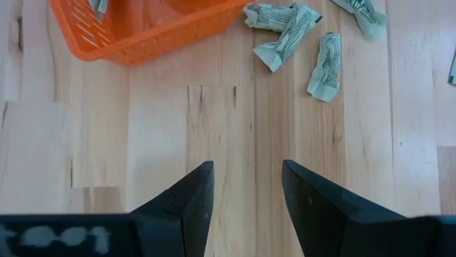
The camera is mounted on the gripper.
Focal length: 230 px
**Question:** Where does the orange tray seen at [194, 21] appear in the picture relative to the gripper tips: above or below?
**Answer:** above

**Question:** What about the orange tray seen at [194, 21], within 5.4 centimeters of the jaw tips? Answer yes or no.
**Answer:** no

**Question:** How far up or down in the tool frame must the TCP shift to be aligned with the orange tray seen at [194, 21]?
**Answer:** up: 6.9 centimeters

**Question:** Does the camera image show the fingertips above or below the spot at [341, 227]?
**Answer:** above

